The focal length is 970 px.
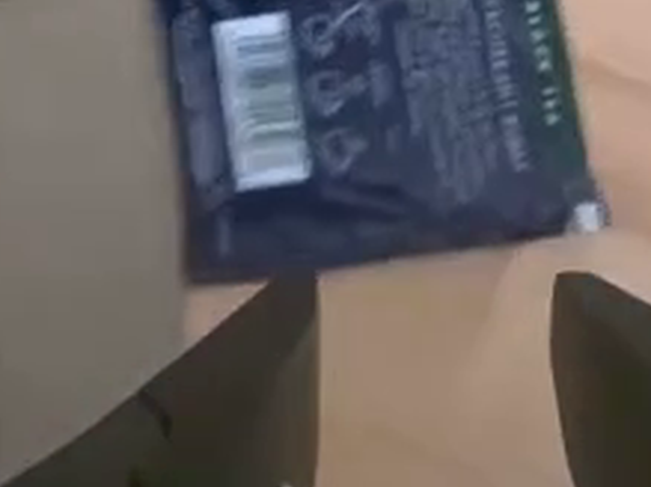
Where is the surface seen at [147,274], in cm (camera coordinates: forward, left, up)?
(17.8, 3.2, -0.5)

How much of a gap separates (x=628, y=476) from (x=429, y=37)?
0.110 meters

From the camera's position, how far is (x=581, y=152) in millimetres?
181

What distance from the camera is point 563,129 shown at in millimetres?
181

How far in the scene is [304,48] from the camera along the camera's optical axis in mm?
178

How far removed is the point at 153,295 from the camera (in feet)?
0.583

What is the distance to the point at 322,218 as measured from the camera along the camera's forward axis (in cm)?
17.7

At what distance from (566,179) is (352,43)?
0.048m

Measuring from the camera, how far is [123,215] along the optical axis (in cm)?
17.8

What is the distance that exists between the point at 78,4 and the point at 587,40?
0.319 feet

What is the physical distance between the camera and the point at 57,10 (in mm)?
178

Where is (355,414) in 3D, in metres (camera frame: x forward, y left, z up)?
(0.179, -0.006, -0.031)

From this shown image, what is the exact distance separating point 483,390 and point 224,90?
0.239 ft

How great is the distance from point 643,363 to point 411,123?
10.2 centimetres

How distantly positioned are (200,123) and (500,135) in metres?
0.056

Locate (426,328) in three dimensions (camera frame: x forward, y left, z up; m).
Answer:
(0.180, -0.019, -0.015)

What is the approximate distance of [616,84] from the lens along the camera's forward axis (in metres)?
0.183

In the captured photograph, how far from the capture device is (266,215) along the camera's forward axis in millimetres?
177
